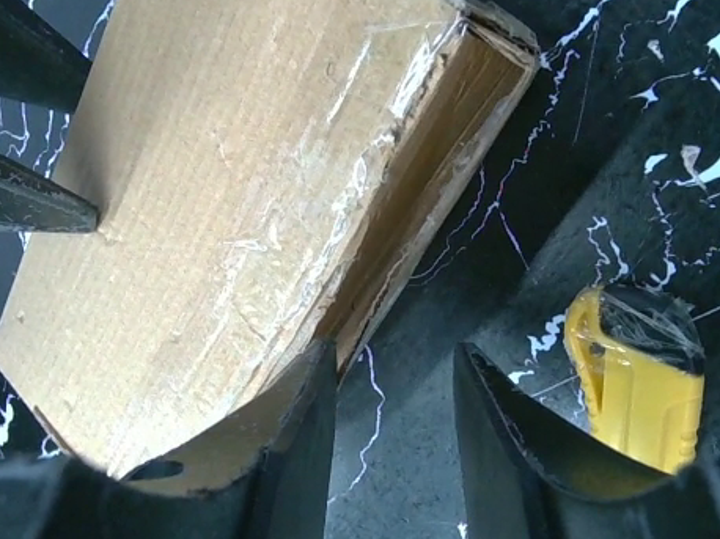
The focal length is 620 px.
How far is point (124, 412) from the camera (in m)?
0.183
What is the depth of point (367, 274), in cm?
14.7
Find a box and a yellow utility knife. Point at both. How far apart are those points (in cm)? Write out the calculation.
Box: at (296, 99), depth ≈ 13.9 cm
Yellow utility knife: at (632, 343), depth ≈ 14.5 cm
Offset across the image ≈ 9.6 cm
Depth offset = 14.5 - 13.9 = 0.6 cm
Total distance = √(offset across the image² + depth offset²) = √(9.6² + 0.6²) = 9.6 cm
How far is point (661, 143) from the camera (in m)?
0.149
